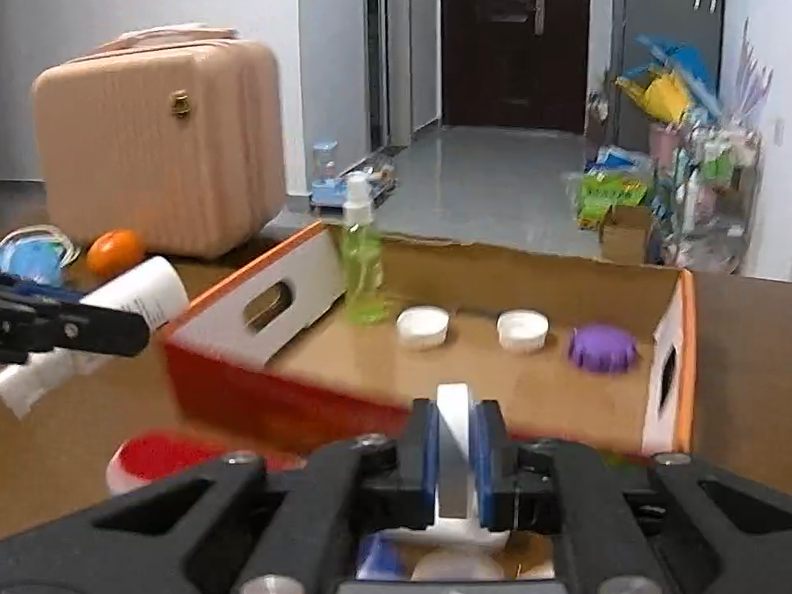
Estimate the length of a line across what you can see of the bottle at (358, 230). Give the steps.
Real size ≈ 13.1 cm
Edge pixels: (353, 173), (367, 323)
Apparent size = √((367 - 353)² + (323 - 173)²) = 151 px
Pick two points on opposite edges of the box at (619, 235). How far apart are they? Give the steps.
Real size ≈ 18.4 cm
Edge pixels: (600, 235), (650, 235)
Apparent size = 650 - 600 = 50 px
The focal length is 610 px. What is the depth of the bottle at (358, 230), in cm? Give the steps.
Depth = focal length · real size / apparent size = 610 · 13.1 / 151 = 52.9 cm
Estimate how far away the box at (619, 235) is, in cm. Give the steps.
Depth = focal length · real size / apparent size = 610 · 18.4 / 50 = 224.5 cm
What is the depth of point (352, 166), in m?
3.523
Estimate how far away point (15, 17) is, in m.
3.028
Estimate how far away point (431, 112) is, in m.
4.867
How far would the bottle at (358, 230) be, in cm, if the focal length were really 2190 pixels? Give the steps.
Depth = focal length · real size / apparent size = 2190 · 13.1 / 151 = 190.0 cm
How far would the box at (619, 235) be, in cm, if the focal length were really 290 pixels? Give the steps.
Depth = focal length · real size / apparent size = 290 · 18.4 / 50 = 106.7 cm
